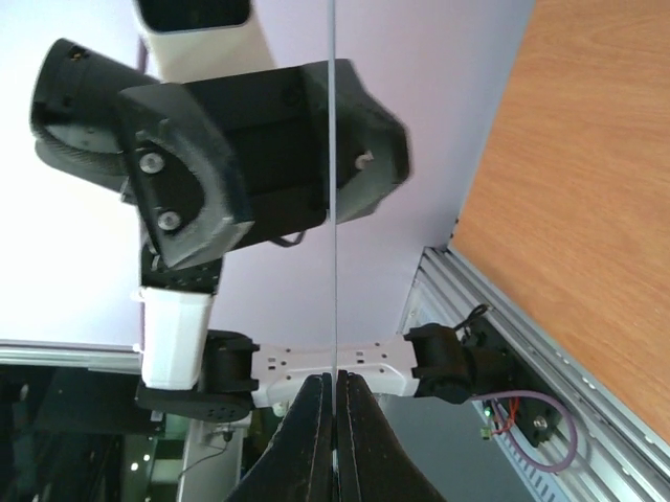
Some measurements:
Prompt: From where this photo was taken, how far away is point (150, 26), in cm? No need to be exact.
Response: 15

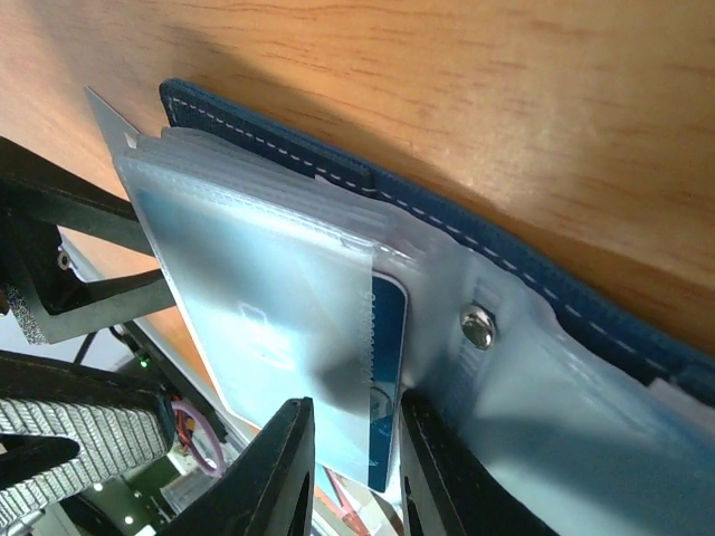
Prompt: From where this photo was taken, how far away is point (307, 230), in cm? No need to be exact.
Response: 7

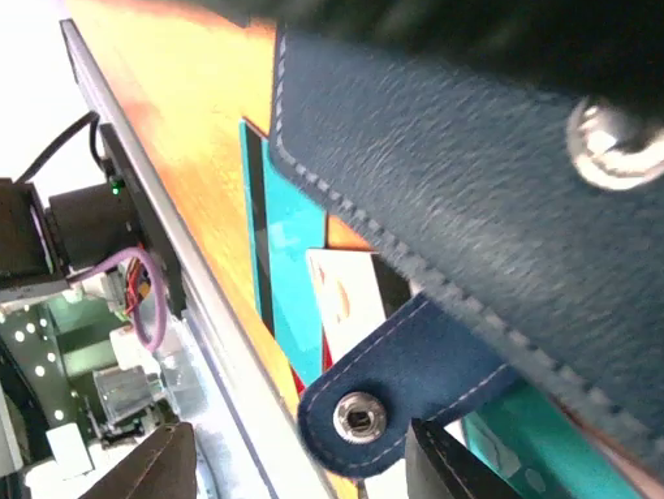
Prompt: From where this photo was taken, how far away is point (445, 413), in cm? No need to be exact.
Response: 9

